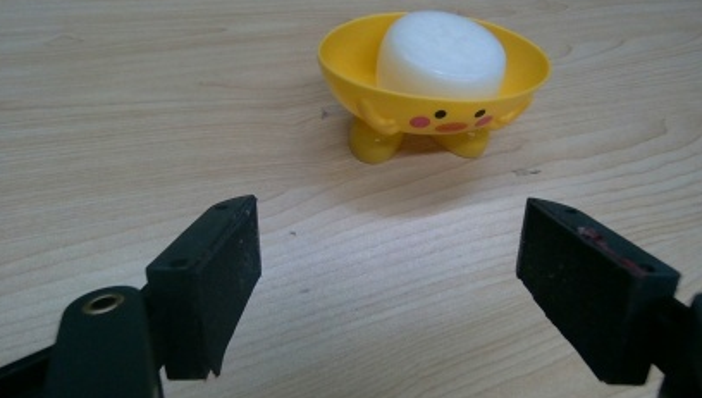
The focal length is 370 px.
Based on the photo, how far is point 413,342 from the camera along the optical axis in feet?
0.54

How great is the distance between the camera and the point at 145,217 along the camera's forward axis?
0.18m

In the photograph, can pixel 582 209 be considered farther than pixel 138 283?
Yes

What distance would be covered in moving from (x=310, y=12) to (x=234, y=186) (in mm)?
180

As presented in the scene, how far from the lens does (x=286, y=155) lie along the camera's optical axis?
214 millimetres

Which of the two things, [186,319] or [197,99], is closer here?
[186,319]

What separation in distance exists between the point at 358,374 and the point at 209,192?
0.12 meters

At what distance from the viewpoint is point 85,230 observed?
173mm

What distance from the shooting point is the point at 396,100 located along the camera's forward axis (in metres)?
0.17

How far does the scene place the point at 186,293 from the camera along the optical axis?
2.57 inches

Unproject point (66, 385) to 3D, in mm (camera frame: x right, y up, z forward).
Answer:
(-37, -24, 48)

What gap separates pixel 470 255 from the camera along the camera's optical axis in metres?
0.19

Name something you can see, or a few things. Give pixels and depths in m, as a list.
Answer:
- yellow bowl (381, 111): 0.180 m

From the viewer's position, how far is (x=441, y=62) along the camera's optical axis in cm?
17.8

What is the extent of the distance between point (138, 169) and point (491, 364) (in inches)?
7.77

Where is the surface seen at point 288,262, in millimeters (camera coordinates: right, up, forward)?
(-30, -30, 178)

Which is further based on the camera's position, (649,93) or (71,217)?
(649,93)
